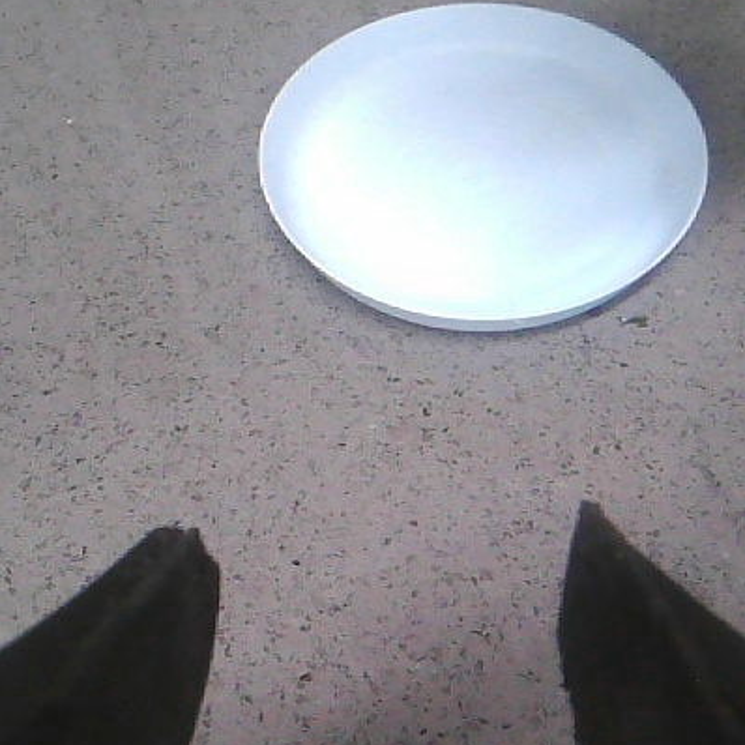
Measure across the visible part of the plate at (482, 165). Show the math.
Physical size ≈ 18.0 cm
Edges: (261, 167), (706, 167)
Size in the image = 706 - 261 = 445 px
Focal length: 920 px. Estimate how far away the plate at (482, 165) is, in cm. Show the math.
Distance from the camera = focal length * physical size / size in the image = 920 * 18.0 / 445 = 37.2 cm
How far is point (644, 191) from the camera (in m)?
0.38
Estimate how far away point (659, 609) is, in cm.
9.5
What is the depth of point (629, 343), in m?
0.35
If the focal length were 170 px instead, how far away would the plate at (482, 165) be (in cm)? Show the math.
Distance from the camera = focal length * physical size / size in the image = 170 * 18.0 / 445 = 6.9 cm
